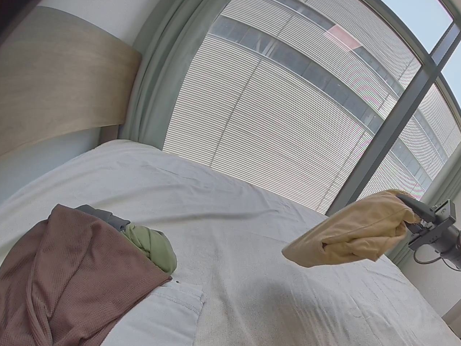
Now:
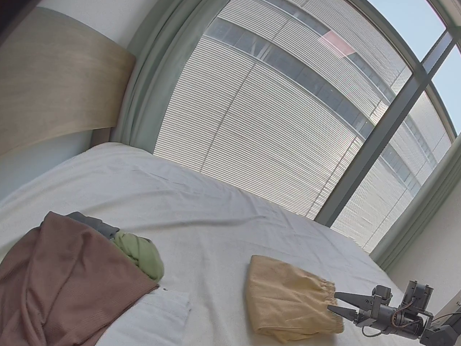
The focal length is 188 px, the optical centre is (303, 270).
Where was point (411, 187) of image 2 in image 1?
[422, 182]
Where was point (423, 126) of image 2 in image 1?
[433, 119]
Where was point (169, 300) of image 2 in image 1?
[182, 293]
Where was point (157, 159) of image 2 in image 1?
[166, 155]
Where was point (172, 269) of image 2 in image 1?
[184, 262]
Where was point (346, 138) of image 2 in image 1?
[354, 133]
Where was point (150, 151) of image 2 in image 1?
[159, 148]
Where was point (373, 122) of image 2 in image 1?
[382, 116]
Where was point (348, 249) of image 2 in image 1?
hidden
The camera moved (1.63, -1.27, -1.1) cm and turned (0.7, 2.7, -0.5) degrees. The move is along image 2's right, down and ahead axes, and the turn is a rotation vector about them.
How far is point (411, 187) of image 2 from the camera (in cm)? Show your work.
Same point in image 1: (422, 182)
Lens distortion: too large to triangulate
Depth by eye ≈ 163.9 cm
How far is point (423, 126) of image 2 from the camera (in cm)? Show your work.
Same point in image 1: (433, 119)
Lens distortion: too large to triangulate
Depth by eye ≈ 127.0 cm
